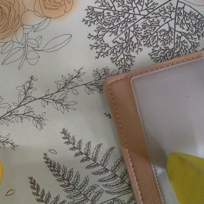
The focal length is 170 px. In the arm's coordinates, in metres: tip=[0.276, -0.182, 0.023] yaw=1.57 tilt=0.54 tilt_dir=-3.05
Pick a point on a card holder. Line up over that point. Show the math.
Card holder: pixel (123, 128)
Going straight down, the gripper lands at: (84, 158)
Gap right in the image ≈ 0.024 m
Gap up in the image ≈ 0.019 m
Image right, in the arm's axes = (cos(yaw), sin(yaw)) = (cos(1.57), sin(1.57)) = (0.001, 1.000)
Image up, in the arm's axes = (-sin(yaw), cos(yaw)) = (-1.000, 0.001)
Move = gap right * image right + gap up * image up = 0.024 * (0.001, 1.000) + 0.019 * (-1.000, 0.001) = (-0.019, 0.024) m
Target = tip + move = (0.276, -0.182) + (-0.019, 0.024) = (0.257, -0.158) m
Distance to move = sqrt((-0.019)^2 + 0.024^2) = 0.031 m
Lined up before the move (within 0.02 m)? 0.031 >= 0.02, so no
